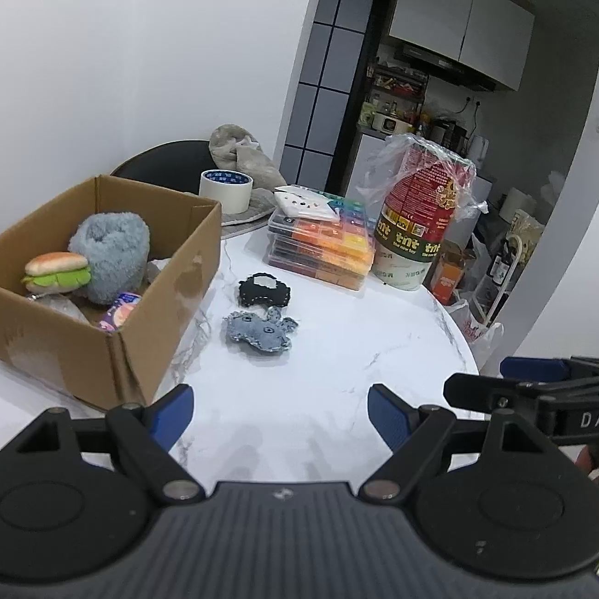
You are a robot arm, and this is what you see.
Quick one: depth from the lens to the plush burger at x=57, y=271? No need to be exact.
I'd estimate 22 centimeters.
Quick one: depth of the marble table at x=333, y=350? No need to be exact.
I'd estimate 34 centimeters.
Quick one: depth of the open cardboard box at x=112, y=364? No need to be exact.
I'd estimate 17 centimeters.
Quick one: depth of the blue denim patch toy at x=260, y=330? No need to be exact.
I'd estimate 31 centimeters.
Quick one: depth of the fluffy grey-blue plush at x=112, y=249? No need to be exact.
I'd estimate 27 centimeters.
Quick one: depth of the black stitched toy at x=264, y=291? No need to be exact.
I'd estimate 37 centimeters.
